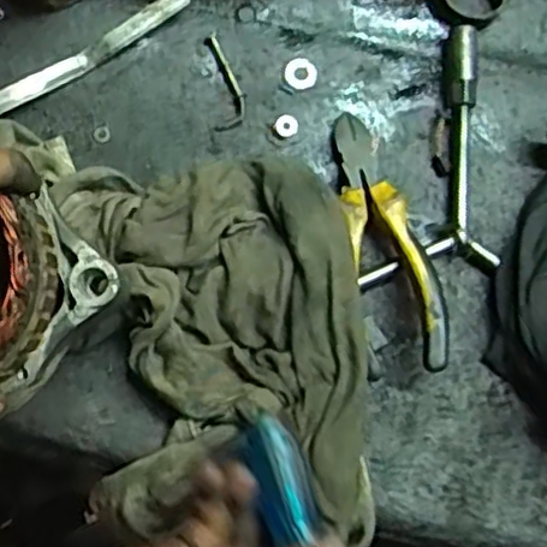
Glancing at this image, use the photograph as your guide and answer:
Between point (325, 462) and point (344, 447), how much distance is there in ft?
0.041

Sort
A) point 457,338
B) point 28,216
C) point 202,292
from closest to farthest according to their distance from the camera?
point 28,216
point 202,292
point 457,338

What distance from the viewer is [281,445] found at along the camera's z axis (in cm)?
36.9

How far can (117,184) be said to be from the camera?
1.460 ft

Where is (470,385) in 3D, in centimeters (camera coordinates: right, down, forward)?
(11.0, 6.2, 46.3)

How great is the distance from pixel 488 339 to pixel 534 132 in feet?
0.441

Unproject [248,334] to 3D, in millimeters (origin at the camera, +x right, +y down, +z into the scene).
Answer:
(-15, 33, 430)

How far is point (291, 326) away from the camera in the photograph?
1.402 feet

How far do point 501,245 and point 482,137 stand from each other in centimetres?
7.0

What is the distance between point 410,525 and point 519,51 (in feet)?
0.971

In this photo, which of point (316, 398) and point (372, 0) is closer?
point (316, 398)

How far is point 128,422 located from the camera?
433 millimetres

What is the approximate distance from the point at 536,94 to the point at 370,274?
0.163 m

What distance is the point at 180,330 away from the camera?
0.420 meters

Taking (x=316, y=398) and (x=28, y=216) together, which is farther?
(x=316, y=398)

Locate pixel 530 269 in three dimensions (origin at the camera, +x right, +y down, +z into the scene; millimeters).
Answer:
(140, -3, 451)

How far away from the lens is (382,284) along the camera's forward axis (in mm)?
467

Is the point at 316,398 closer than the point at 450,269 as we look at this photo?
Yes

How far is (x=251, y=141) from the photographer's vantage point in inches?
18.57

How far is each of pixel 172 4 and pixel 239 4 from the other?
4.7cm

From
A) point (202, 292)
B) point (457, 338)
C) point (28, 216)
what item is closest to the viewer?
point (28, 216)

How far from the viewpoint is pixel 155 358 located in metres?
0.419

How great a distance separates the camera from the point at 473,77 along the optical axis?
47.9 centimetres
